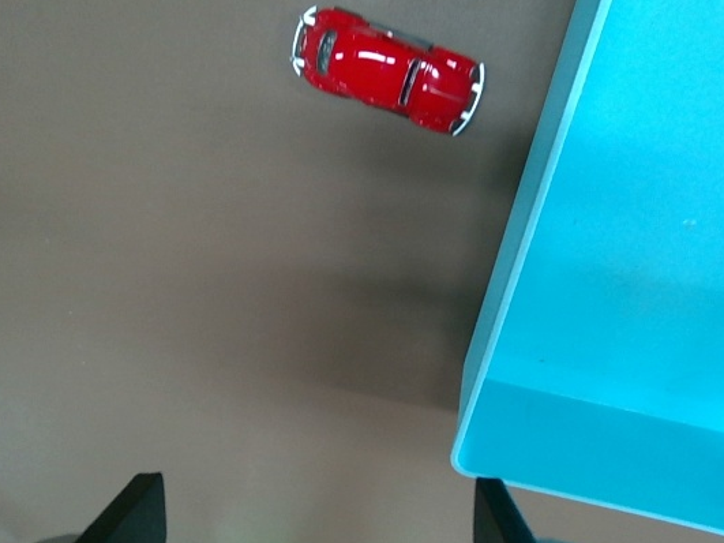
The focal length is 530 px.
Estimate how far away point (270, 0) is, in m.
0.319
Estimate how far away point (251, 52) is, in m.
0.334
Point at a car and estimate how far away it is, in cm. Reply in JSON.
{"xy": [348, 56], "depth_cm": 30.0}
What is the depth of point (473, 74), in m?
0.307
